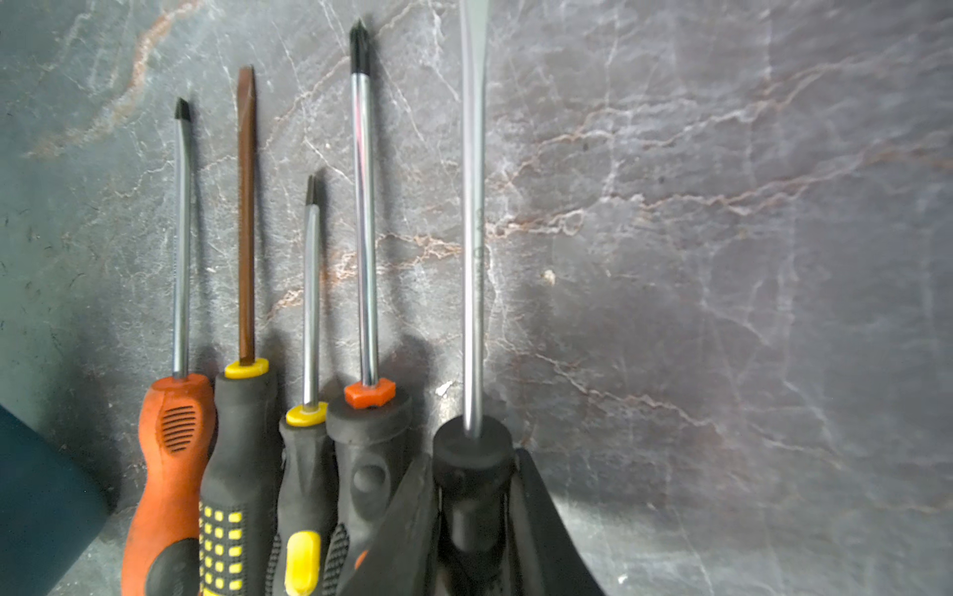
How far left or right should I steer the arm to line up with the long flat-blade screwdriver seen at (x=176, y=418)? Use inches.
4.4 to the left
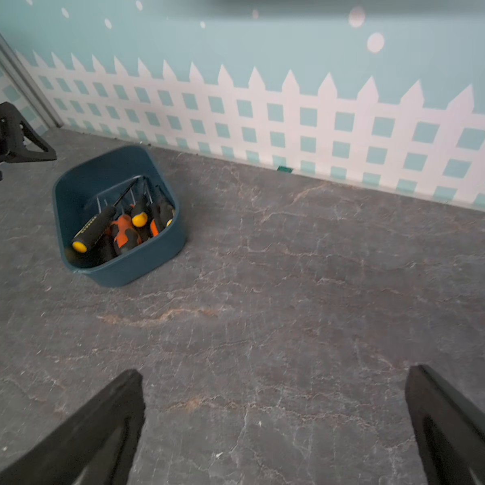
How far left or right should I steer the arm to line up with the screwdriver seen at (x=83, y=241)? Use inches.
11.1 to the left
